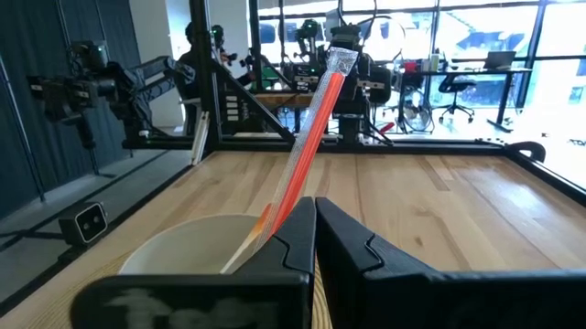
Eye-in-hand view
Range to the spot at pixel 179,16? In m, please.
3.64 m.
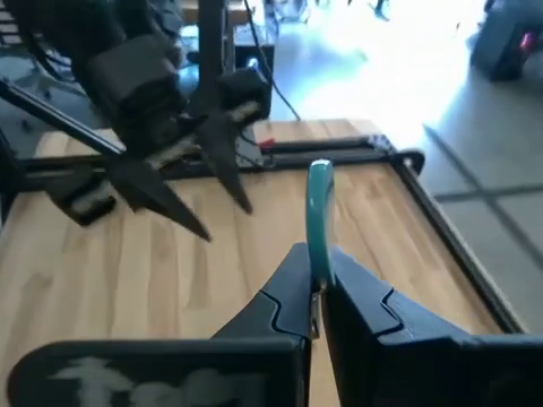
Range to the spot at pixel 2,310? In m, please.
0.51 m.
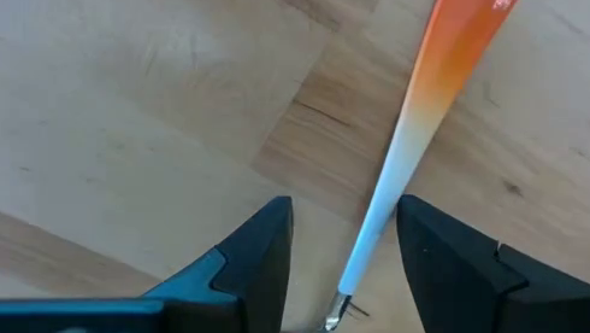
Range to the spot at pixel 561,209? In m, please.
0.11 m.
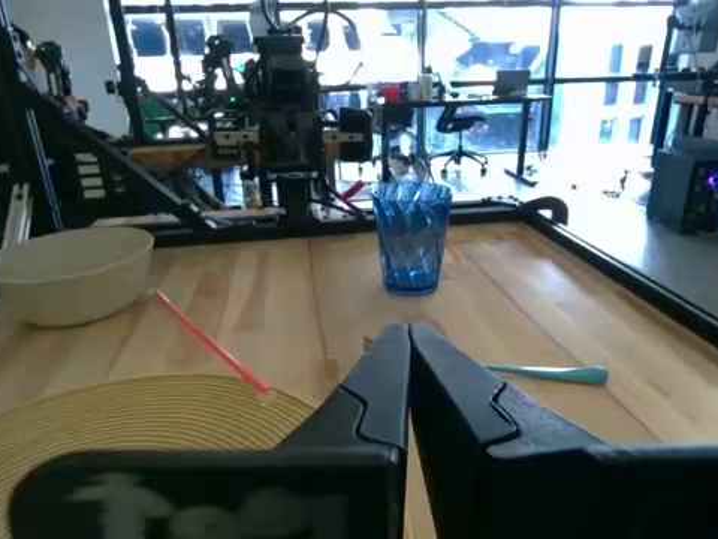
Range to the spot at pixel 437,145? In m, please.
4.54 m.
